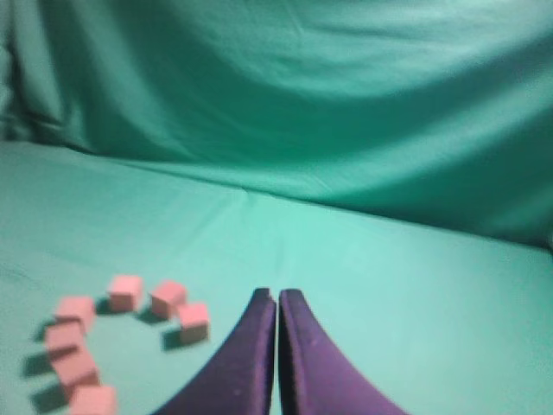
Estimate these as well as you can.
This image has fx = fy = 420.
The camera sees the cube located at (169, 294) at a depth of 48.9cm.
The overall length of the cube located at (169, 294) works out to 4.5cm.
The cube located at (169, 294) measures 3.1cm across.
